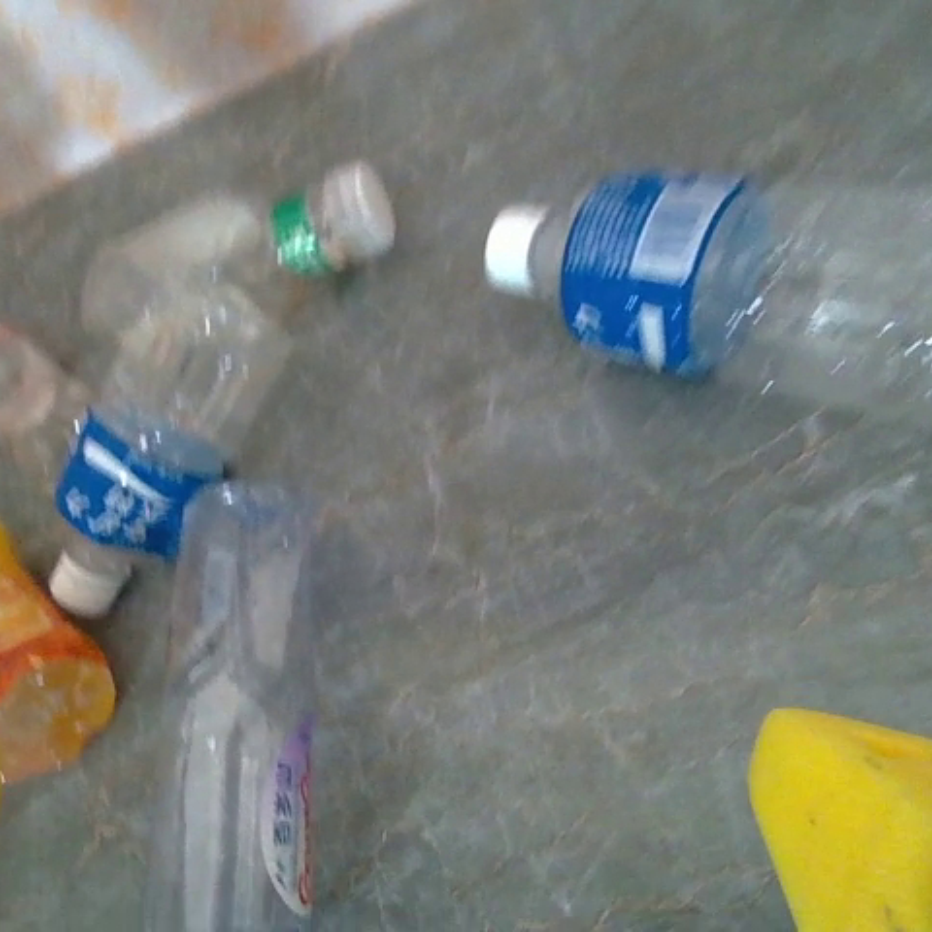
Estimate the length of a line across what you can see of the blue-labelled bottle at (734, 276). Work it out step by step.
Actual size ≈ 6.1 cm
Opposite edges: (720, 376), (749, 180)
Size in the image = √((749 - 720)² + (376 - 180)²) = 198 px
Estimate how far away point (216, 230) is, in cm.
38.3
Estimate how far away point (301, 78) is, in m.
0.489
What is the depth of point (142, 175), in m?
0.535
